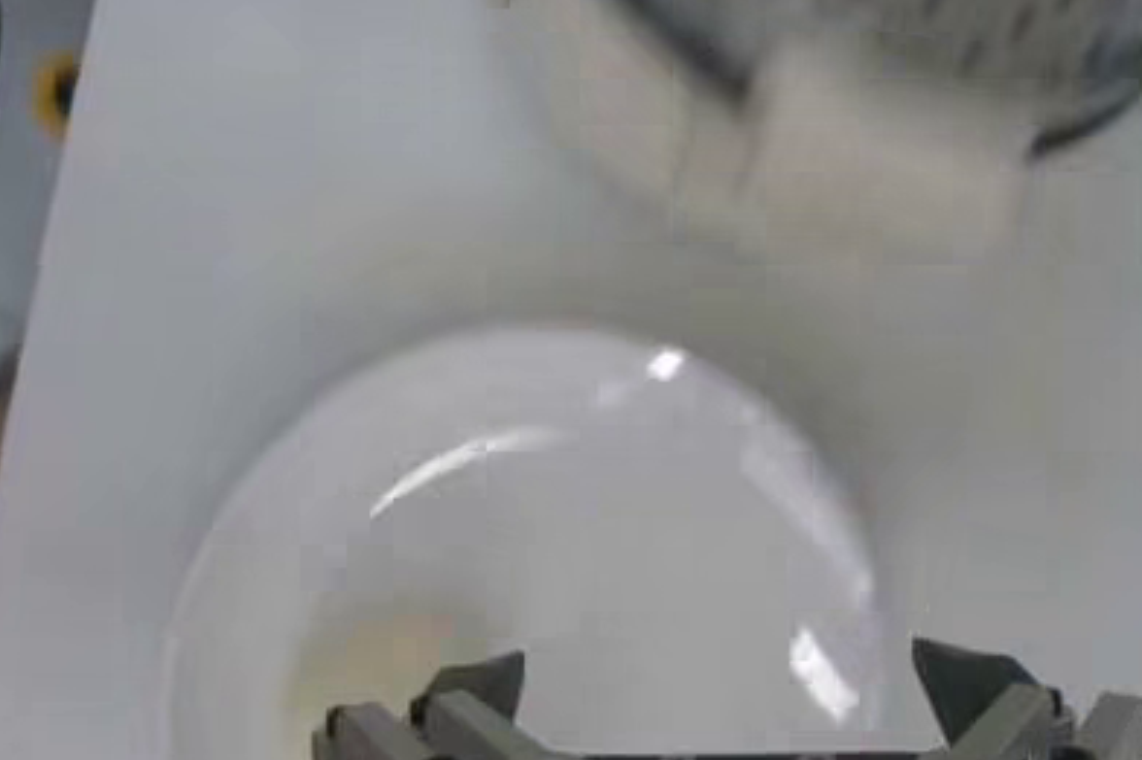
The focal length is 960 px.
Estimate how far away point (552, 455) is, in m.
0.430
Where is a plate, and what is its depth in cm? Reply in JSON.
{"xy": [540, 493], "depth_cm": 43.0}
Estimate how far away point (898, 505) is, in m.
0.481
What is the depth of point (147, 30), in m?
0.397
